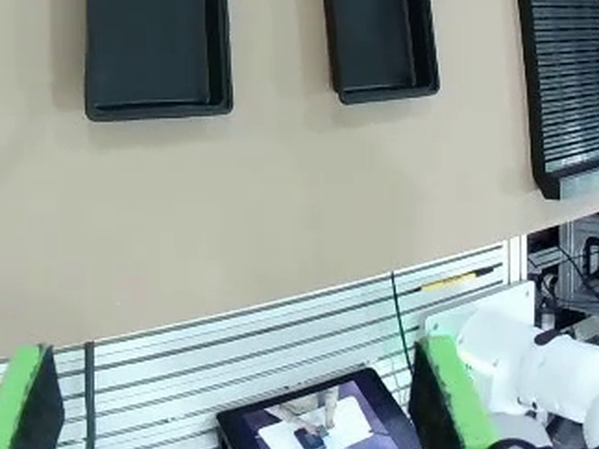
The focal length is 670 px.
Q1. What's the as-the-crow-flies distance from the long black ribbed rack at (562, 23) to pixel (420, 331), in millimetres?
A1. That's roughly 492 millimetres.

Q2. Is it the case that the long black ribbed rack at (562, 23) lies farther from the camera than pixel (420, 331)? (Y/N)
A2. N

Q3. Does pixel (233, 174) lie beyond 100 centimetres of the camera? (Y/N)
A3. N

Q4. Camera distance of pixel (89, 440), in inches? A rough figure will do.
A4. 28 inches from the camera.

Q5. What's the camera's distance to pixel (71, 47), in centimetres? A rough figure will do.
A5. 55 centimetres or so.

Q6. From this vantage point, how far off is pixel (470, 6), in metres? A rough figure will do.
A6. Approximately 0.78 metres.

